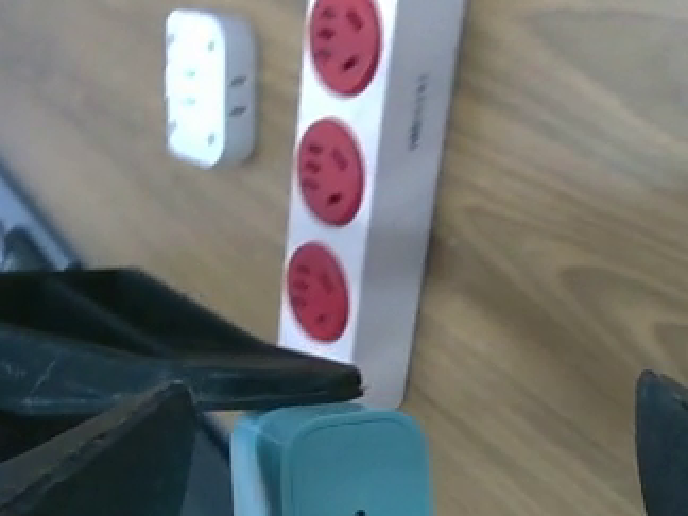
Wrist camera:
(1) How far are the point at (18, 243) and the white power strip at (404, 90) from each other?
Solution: roughly 46.9 cm
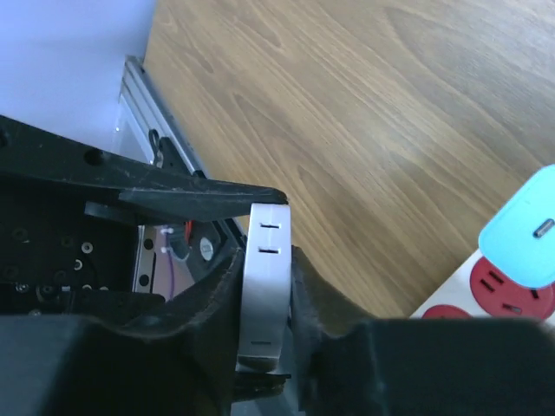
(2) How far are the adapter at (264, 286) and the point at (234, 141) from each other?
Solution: roughly 28.1 cm
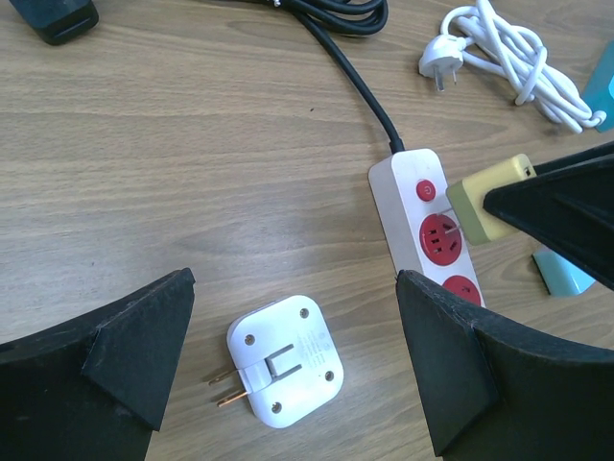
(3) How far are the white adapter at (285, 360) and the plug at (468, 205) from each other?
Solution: roughly 14.0 cm
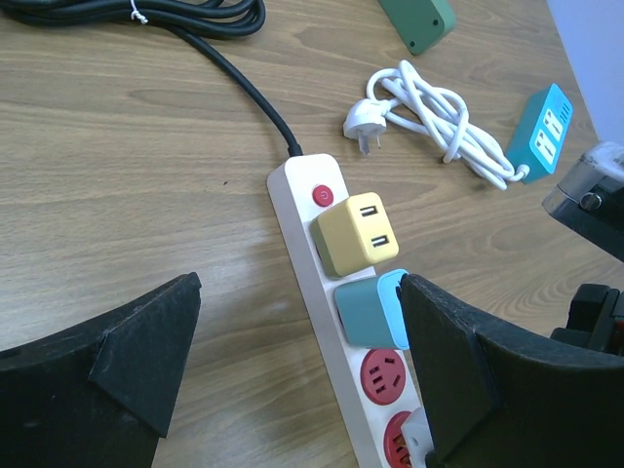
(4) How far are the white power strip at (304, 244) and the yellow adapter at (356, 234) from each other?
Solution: roughly 5.1 cm
